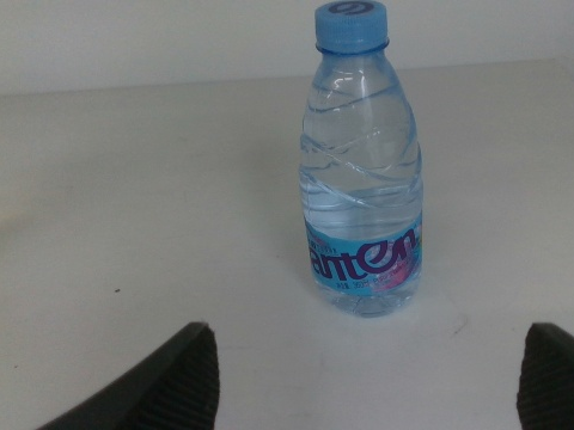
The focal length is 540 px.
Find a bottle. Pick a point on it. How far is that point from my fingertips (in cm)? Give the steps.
Where the fingertips would meet: at (371, 358), depth ≈ 11.9 cm
Bottle: at (361, 155), depth ≈ 25.5 cm
Forward = object depth - fingertip depth = 25.5 - 11.9 = 13.6 cm
Right of the fingertips ≈ 0.3 cm
Down from the fingertips ≈ -5.9 cm
Total distance = √(forward² + right² + down²) = √(13.6² + 0.3² + (-5.9)²) = 14.8 cm
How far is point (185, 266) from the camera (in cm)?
36.8
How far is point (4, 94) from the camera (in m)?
0.638
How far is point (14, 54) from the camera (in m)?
0.615
